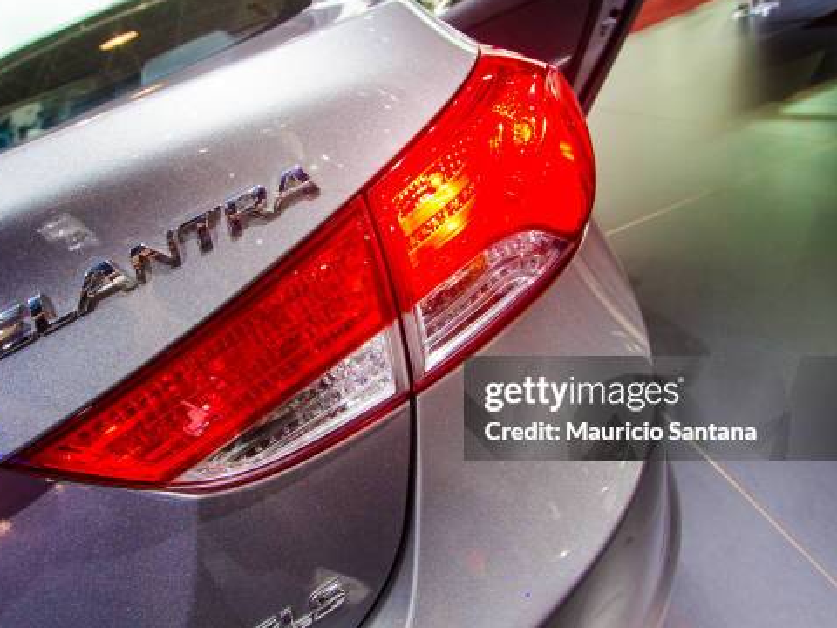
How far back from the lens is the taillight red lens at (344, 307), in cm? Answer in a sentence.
Relative to the camera, the taillight red lens at (344, 307) sits at a depth of 53.6 cm.
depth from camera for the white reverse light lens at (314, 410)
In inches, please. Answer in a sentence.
From the lens, the white reverse light lens at (314, 410) is about 21.7 in away.
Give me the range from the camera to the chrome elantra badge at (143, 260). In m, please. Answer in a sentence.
The estimated depth of the chrome elantra badge at (143, 260) from the camera is 0.497 m.
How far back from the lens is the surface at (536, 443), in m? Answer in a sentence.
The distance between the lens and the surface at (536, 443) is 0.639 m.
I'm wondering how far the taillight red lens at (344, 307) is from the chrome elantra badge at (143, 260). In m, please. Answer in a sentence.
The estimated distance from the taillight red lens at (344, 307) to the chrome elantra badge at (143, 260) is 0.142 m.
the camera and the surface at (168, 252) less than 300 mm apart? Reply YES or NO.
NO.
